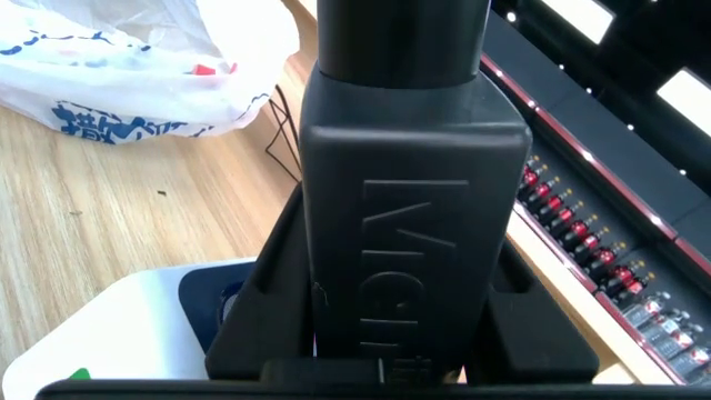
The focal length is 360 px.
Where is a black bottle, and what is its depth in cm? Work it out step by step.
Location: (416, 133)
Endpoints: (304, 190), (516, 190)
Size in pixels = 516 - 304 = 212 px
Actual size ~ 3.5 cm
Depth = focal length * actual size / size in pixels = 360 * 3.5 / 212 = 5.9 cm
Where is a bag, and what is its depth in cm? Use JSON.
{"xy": [127, 70], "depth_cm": 18.5}
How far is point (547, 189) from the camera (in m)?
1.829
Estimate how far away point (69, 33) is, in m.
0.171
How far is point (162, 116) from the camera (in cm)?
21.8
